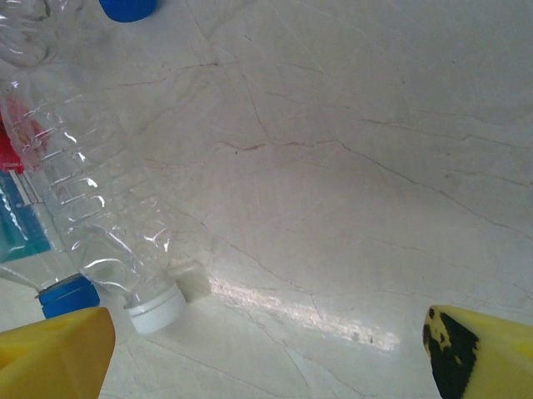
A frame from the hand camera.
Looking through the camera, how would the white cap @ (154,315) have to move, left/right, up/down and forward/back, to end up at the blue cap @ (75,293)? [cm] left 5.4 cm, then up 0.8 cm, then forward 1.6 cm
Does the width of the white cap @ (154,315) fall short of 3 cm? True or false? true
